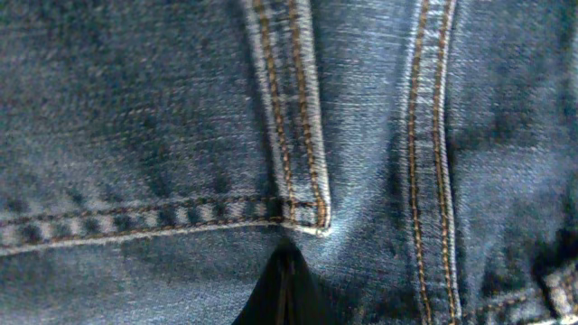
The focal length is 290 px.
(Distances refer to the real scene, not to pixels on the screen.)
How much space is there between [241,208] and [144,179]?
0.097ft

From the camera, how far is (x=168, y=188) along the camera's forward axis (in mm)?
86

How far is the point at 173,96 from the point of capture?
80 millimetres

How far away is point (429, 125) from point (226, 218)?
6.8 centimetres

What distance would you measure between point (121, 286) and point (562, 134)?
5.87 inches

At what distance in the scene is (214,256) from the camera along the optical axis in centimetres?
9.3

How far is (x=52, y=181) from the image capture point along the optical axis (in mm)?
83

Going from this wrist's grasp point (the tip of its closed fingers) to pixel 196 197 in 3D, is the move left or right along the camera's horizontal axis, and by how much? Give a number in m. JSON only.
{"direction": "left", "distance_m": 0.027}

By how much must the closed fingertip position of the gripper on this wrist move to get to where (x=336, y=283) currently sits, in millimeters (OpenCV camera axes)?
(17, 8, 5)

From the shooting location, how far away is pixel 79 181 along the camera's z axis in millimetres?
83

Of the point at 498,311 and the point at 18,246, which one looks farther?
the point at 498,311

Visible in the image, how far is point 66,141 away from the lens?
0.264ft

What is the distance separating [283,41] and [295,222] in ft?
0.174

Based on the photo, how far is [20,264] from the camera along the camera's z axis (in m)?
0.088

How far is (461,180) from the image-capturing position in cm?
9.3

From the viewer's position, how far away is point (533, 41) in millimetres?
85

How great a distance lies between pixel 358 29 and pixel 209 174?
0.059 m

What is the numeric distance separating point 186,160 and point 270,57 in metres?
0.038

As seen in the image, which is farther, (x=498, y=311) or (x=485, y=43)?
(x=498, y=311)

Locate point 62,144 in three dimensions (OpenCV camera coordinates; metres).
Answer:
(-0.063, -0.005, 0.081)

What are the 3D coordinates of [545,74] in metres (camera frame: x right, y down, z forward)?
(0.077, -0.027, 0.087)

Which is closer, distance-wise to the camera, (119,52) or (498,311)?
(119,52)

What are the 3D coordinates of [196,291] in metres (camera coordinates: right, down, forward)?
(-0.031, 0.042, 0.096)

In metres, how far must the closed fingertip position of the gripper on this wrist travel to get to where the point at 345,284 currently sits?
0.022

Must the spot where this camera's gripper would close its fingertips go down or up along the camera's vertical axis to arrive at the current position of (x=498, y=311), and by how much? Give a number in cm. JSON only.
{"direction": "down", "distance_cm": 2.2}
